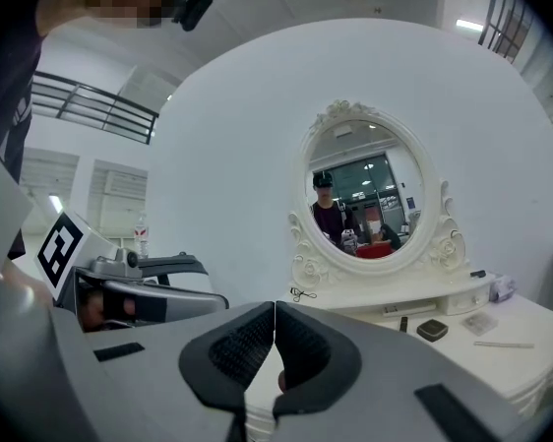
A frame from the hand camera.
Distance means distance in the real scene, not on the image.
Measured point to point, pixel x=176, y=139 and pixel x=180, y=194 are 28.0 in apart.
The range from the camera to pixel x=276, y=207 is 27.1 in.
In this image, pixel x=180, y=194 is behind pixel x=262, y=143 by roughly 14.3 in.
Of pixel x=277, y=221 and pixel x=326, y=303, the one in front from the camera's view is pixel x=326, y=303.
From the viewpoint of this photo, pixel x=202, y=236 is 36.4 in away.
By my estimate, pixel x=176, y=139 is 51.0 in from the camera.
